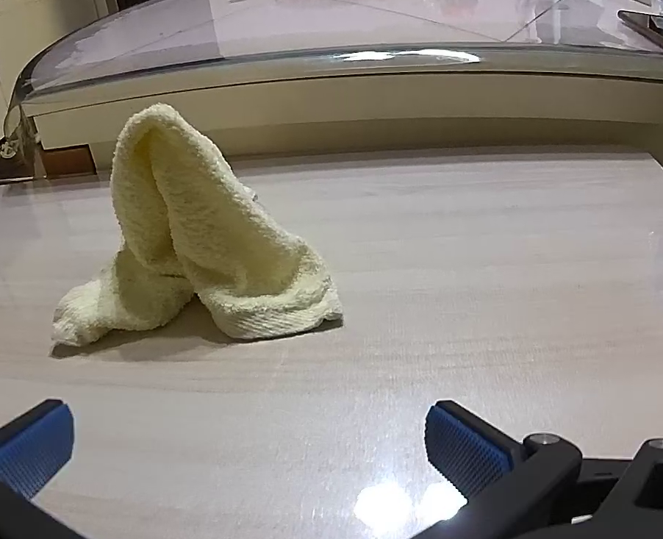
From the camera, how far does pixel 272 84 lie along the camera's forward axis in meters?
0.47

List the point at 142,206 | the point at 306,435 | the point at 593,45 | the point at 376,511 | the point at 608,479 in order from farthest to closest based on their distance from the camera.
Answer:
the point at 593,45 > the point at 142,206 > the point at 306,435 > the point at 376,511 > the point at 608,479

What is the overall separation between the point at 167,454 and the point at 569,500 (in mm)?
209

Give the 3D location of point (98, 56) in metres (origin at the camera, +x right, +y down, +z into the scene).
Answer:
(-0.275, -0.262, 0.583)

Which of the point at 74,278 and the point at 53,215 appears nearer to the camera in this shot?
the point at 74,278

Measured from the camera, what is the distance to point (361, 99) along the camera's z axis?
47.3cm

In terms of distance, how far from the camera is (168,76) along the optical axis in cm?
46.7

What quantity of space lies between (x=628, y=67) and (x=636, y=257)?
20.8cm

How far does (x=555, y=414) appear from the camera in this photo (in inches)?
9.73

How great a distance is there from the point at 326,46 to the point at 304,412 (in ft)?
1.17

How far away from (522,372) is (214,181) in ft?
0.62

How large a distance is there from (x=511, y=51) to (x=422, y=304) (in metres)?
0.27

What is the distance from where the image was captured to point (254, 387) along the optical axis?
0.28 meters

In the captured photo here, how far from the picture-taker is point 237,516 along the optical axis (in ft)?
0.71

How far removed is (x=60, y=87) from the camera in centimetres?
49.1

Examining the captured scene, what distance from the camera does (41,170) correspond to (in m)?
0.54

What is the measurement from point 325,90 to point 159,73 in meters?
0.16

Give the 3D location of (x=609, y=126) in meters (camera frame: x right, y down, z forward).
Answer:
(0.274, -0.136, 0.468)

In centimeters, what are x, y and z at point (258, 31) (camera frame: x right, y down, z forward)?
(-7.5, -26.6, 56.5)

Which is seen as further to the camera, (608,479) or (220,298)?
(220,298)

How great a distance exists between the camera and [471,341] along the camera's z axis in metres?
0.29

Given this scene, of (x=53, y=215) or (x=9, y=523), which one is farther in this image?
(x=53, y=215)

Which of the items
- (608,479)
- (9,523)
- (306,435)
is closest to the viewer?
(9,523)
